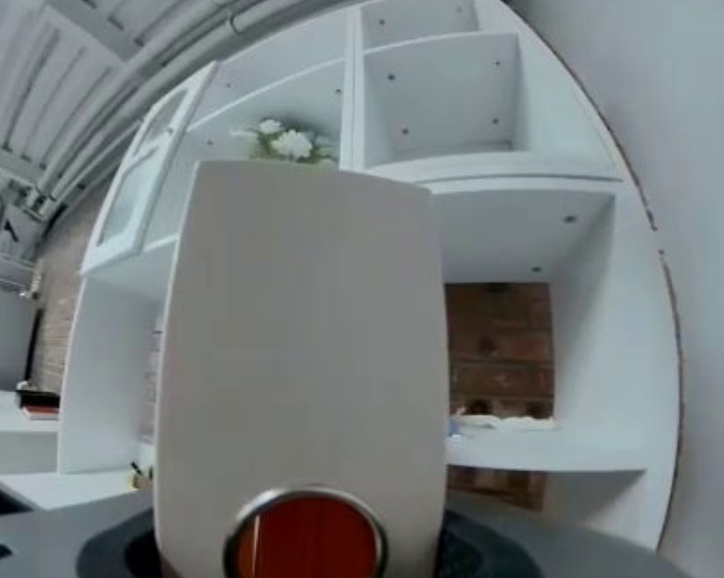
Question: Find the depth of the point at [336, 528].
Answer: Roughly 57 millimetres.

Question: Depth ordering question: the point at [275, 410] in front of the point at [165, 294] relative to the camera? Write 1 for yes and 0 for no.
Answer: 1

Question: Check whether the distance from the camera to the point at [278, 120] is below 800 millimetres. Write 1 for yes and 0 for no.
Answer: 1

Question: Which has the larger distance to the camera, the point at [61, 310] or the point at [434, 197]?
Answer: The point at [61, 310].

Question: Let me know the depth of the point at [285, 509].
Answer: Roughly 55 millimetres.

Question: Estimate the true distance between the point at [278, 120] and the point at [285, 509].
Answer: Roughly 649 millimetres.

